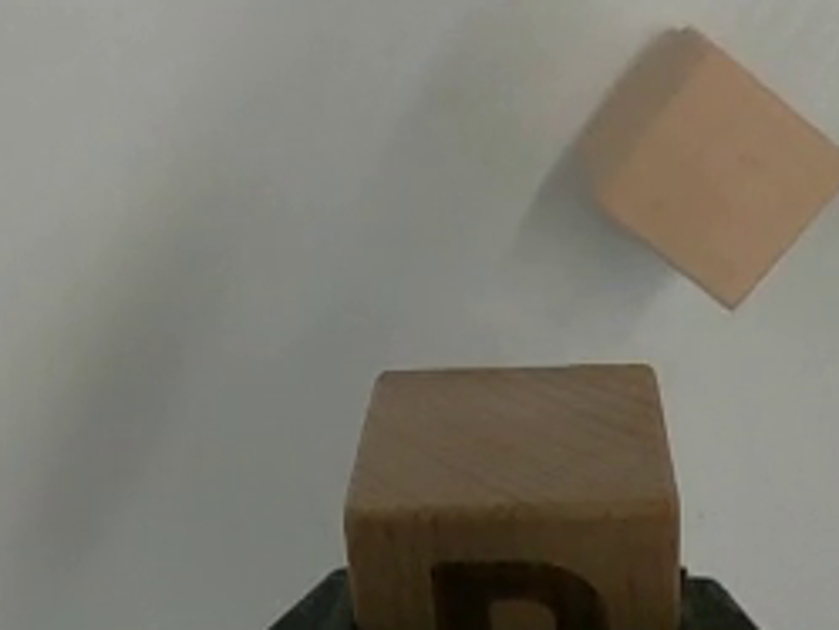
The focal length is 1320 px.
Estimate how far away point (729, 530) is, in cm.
29.1
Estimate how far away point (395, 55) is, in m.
0.246
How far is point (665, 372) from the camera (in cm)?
27.5
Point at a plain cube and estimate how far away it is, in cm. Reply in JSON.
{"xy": [716, 166], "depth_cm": 20.0}
